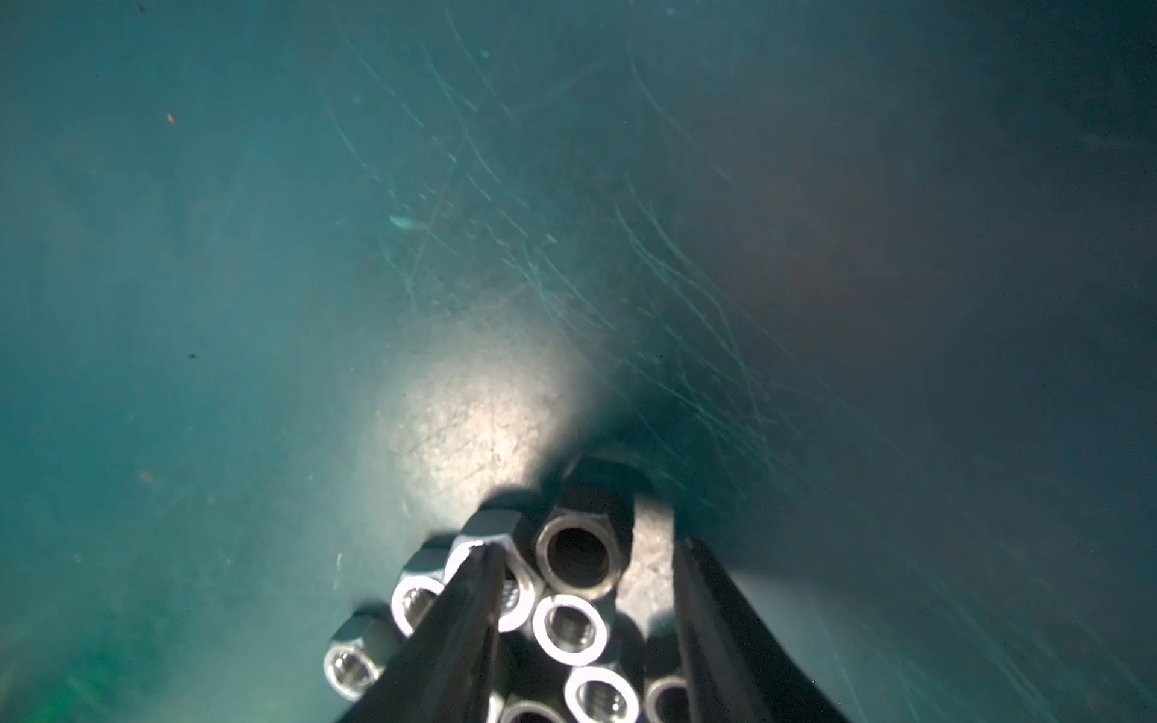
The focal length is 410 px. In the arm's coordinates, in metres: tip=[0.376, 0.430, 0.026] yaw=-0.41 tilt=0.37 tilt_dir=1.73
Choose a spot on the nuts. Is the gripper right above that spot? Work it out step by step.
Nuts: pixel (576, 558)
Going straight down, the gripper lands at: (578, 584)
Offset right in the picture ~ -0.001 m
Offset up in the picture ~ 0.005 m
Picture right, in the arm's axes = (cos(yaw), sin(yaw)) = (cos(-0.41), sin(-0.41)) = (0.917, -0.399)
Picture up, in the arm's axes = (-sin(yaw), cos(yaw)) = (0.399, 0.917)
Move = offset right * picture right + offset up * picture up = -0.001 * (0.917, -0.399) + 0.005 * (0.399, 0.917) = (0.001, 0.005) m
New position = tip + move = (0.376, 0.430) + (0.001, 0.005) = (0.377, 0.435) m
Length of the move = sqrt(0.001**2 + 0.005**2) = 0.005 m
Lined up (within 0.02 m)? 0.005 < 0.02, so yes
